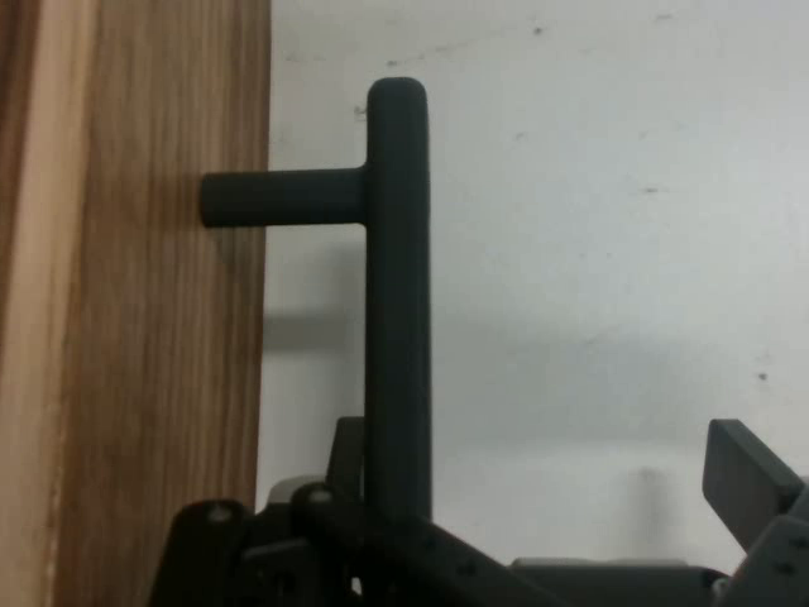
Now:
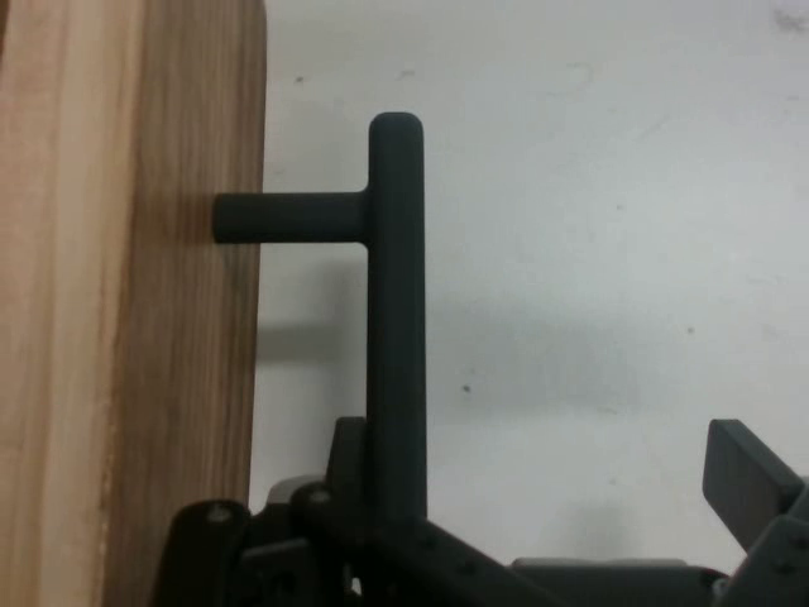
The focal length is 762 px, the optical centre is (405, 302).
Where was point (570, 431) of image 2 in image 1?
out of view
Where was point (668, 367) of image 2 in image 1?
out of view
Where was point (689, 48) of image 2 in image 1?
out of view
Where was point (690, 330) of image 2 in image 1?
out of view
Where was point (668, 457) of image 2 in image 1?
out of view
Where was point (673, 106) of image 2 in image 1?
out of view
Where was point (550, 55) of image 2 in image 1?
out of view
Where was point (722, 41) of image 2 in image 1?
out of view
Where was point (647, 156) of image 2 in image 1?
out of view
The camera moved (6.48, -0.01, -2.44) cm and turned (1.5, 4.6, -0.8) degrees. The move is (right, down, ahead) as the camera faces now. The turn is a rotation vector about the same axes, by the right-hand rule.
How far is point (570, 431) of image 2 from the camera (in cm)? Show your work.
In image 1: out of view, so can't triangulate
Estimated depth ≈ 25.1 cm
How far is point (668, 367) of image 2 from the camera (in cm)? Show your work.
In image 1: out of view, so can't triangulate
Estimated depth ≈ 25.3 cm
